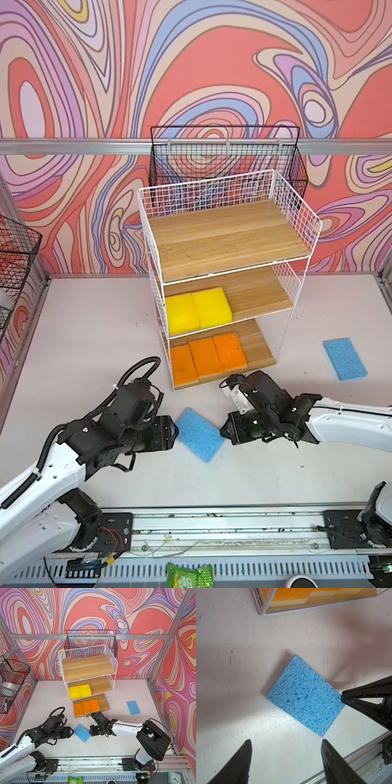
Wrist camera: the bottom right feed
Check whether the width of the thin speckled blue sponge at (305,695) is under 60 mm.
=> no
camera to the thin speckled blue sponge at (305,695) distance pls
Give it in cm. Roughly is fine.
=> It's roughly 17 cm from the lens.
